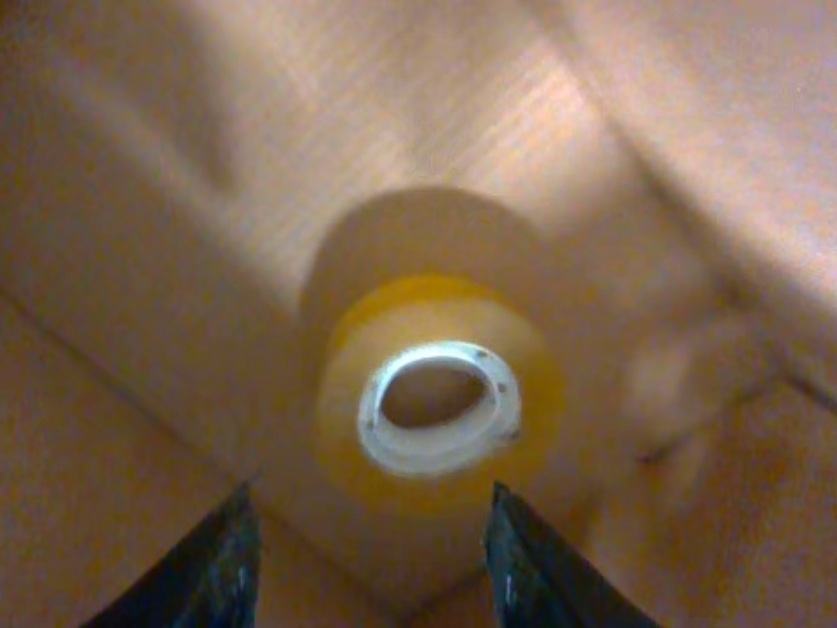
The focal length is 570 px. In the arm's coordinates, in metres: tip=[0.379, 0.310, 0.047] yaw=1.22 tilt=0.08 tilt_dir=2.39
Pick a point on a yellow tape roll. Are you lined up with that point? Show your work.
Yellow tape roll: pixel (426, 475)
Going straight down, the gripper lands at: (371, 395)
Error right in the picture ~ 0.014 m
Error up in the picture ~ -0.025 m
Picture right, in the arm's axes = (cos(yaw), sin(yaw)) = (cos(1.22), sin(1.22)) = (0.344, 0.939)
Picture up, in the arm's axes = (-sin(yaw), cos(yaw)) = (-0.939, 0.344)
Move = error right * picture right + error up * picture up = 0.014 * (0.344, 0.939) + (-0.025) * (-0.939, 0.344) = (0.028, 0.005) m
Target = tip + move = (0.379, 0.310) + (0.028, 0.005) = (0.407, 0.315) m
Length of the move = sqrt(0.028**2 + 0.005**2) = 0.028 m
Lined up (within 0.02 m)? 0.028 >= 0.02, so no
